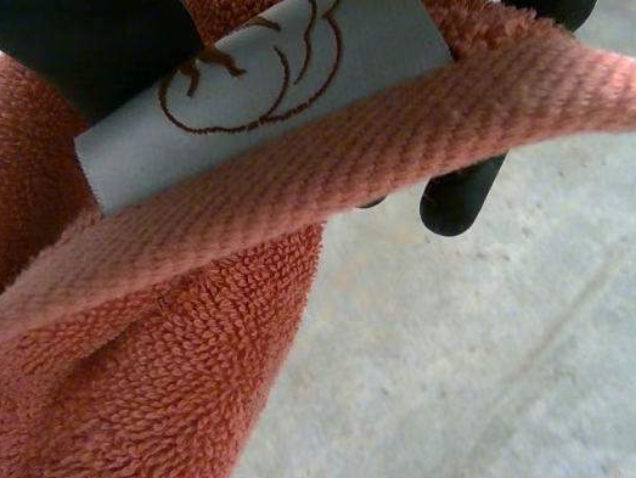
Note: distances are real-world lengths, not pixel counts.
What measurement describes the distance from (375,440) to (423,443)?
74 millimetres

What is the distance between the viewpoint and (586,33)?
102.6 cm

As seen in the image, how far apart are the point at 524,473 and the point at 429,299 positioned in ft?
0.950

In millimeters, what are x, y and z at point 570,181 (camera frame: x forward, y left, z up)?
(859, -450, 102)

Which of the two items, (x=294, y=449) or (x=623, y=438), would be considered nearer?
(x=623, y=438)

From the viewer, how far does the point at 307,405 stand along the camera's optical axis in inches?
32.22

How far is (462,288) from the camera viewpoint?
2.716 feet

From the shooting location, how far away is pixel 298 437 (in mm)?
796

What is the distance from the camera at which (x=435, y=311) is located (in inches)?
32.45

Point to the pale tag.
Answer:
[259,78]

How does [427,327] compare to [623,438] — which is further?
[427,327]

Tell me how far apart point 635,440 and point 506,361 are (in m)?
0.178

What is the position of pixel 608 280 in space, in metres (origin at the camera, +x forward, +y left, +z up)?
(0.748, -0.447, -0.063)

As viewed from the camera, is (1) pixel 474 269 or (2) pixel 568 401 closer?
(2) pixel 568 401

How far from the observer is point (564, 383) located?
69.6cm

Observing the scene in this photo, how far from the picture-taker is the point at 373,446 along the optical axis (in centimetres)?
74.6

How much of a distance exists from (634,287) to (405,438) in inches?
16.15

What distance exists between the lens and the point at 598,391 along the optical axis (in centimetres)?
67.6
